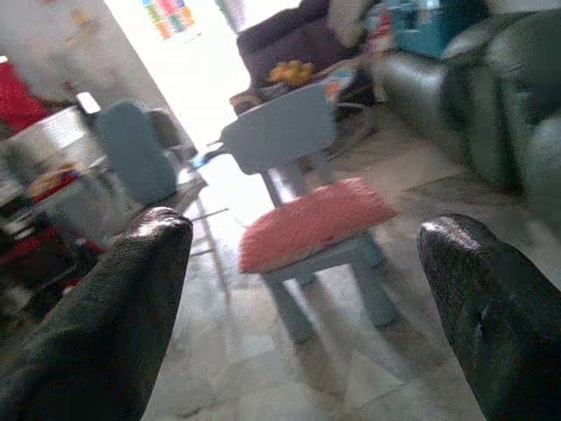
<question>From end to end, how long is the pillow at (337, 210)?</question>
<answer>0.399 metres</answer>
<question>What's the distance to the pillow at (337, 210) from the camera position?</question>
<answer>0.925 metres</answer>
